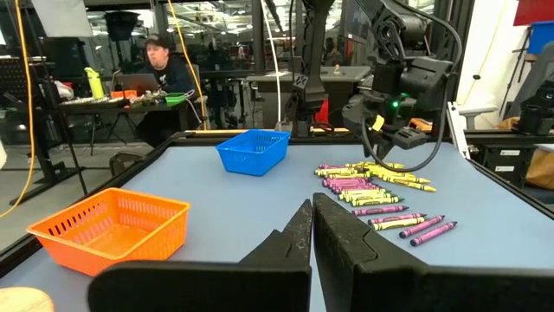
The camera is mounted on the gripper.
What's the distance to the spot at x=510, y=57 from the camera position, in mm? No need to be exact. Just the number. 2243
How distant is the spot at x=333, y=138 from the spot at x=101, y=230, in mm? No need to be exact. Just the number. 557
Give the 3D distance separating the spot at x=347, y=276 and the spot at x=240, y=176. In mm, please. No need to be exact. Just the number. 522
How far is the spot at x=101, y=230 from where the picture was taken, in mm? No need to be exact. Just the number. 395
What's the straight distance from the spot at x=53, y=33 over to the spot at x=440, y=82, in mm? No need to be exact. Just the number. 3674
